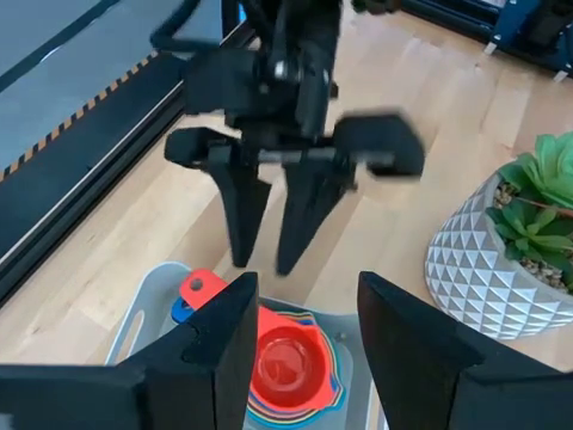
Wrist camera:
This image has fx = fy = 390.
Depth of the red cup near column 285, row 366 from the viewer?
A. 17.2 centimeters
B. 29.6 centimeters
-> B.
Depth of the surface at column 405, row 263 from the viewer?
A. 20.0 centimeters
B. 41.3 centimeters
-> B.
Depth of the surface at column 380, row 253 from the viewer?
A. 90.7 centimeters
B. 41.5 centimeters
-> B.
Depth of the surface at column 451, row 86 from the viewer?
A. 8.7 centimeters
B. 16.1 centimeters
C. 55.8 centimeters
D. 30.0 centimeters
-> C.
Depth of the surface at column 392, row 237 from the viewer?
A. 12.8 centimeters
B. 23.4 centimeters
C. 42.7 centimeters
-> C.
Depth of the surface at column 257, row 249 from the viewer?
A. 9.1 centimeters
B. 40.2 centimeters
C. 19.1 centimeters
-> B.
